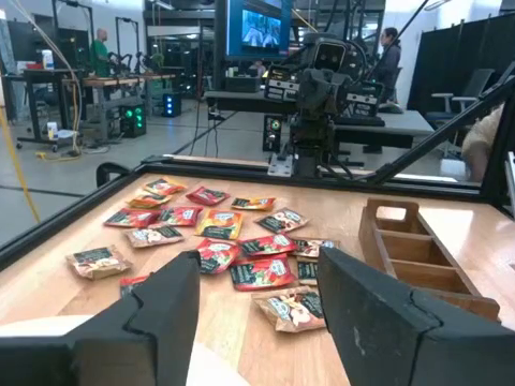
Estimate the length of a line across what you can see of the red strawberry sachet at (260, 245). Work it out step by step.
Physical span ≈ 7.2 cm
Opposite edges: (242, 248), (293, 242)
Span in the image = √((293 − 242)² + (248 − 242)²) = 51 px
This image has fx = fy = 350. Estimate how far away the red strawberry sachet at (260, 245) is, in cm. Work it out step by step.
Depth = focal length × physical span / span in the image = 350 × 7.2 / 51 = 49.4 cm
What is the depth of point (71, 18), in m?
4.67
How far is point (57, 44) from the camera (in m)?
4.18
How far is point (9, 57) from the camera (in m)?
3.88
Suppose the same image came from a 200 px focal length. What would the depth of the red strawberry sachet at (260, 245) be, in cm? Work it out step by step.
Depth = focal length × physical span / span in the image = 200 × 7.2 / 51 = 28.2 cm
